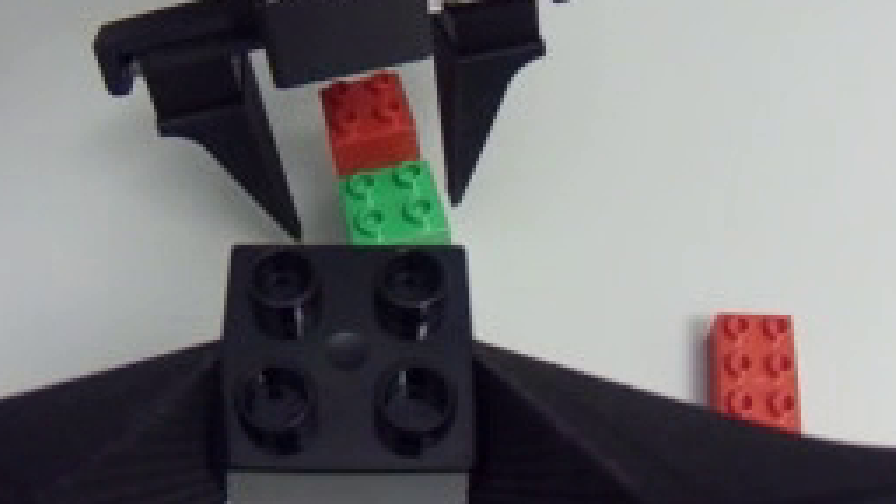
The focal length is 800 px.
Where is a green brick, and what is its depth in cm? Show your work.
Pixel: (393, 204)
Opposite edges: (344, 203), (442, 203)
Apparent size = 442 − 344 = 98 px
Physical size ≈ 3.4 cm
Depth = focal length × physical size / apparent size = 800 × 3.4 / 98 = 27.8 cm
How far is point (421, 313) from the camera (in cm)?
9.8
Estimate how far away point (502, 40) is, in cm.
25.9
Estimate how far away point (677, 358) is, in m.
0.284
